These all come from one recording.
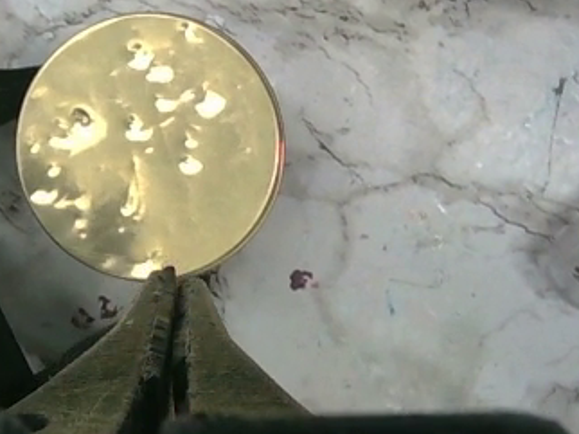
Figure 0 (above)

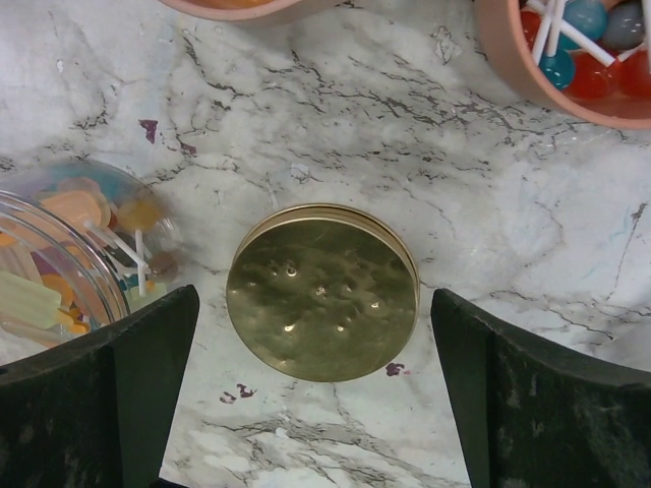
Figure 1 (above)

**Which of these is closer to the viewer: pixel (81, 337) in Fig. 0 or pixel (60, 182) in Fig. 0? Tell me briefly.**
Pixel (60, 182) in Fig. 0 is the nearer one.

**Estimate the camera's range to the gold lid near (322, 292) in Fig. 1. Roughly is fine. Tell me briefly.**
Estimated at 17 cm.

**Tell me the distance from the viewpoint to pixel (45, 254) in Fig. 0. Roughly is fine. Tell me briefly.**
Estimated at 28 cm.

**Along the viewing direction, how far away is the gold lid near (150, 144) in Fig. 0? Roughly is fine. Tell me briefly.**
21 cm.

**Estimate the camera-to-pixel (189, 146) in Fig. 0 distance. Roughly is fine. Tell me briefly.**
About 21 cm.

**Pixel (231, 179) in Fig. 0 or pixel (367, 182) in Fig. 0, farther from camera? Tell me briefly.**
Pixel (367, 182) in Fig. 0 is the farther one.

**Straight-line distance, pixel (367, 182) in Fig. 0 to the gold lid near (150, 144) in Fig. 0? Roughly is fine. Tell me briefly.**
Best guess: 10 cm.

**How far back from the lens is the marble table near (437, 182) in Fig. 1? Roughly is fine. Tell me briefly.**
That's 16 cm.

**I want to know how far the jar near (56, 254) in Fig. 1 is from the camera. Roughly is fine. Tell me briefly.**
15 cm, roughly.

